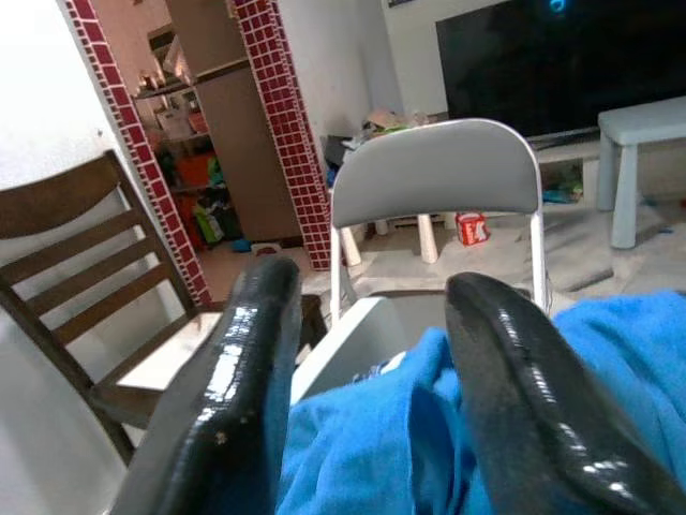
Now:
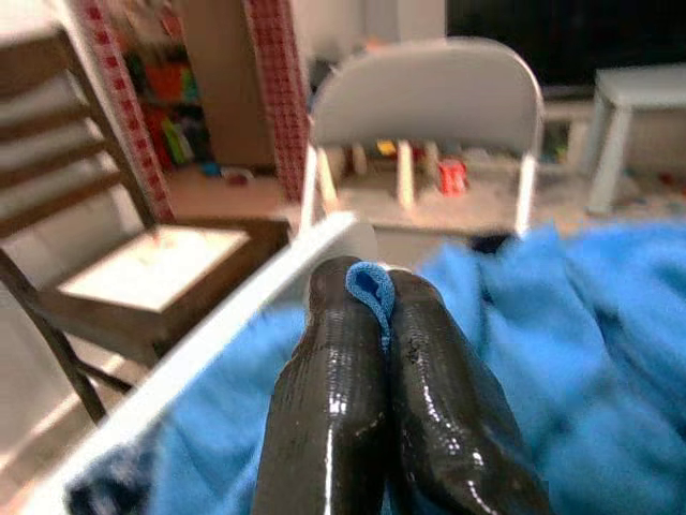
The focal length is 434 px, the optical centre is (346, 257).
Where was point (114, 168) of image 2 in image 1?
[158, 264]
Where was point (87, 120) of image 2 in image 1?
[135, 228]
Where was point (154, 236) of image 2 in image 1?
[197, 322]
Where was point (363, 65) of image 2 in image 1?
[372, 152]
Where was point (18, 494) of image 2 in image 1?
out of view
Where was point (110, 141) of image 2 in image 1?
[154, 240]
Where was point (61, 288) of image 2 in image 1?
[118, 381]
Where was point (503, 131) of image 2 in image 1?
[507, 196]
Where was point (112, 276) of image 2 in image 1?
[160, 364]
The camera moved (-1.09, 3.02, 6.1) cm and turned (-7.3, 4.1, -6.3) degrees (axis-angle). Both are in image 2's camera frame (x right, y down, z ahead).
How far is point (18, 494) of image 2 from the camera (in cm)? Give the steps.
In image 1: out of view, so can't triangulate
Depth ≈ 94.8 cm
